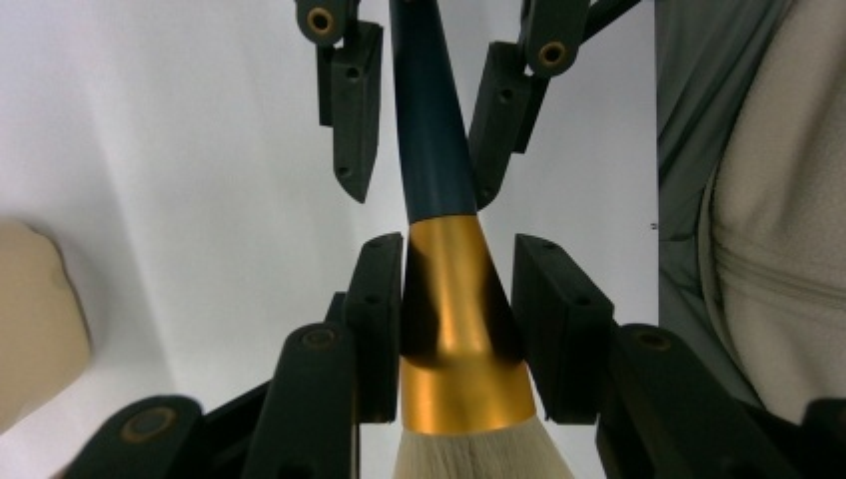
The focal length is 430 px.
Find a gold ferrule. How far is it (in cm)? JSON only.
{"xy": [461, 368], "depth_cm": 7.6}
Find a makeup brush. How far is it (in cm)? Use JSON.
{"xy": [473, 434], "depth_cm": 7.4}
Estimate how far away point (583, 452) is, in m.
0.22
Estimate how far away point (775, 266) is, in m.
0.19
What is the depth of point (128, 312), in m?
0.21
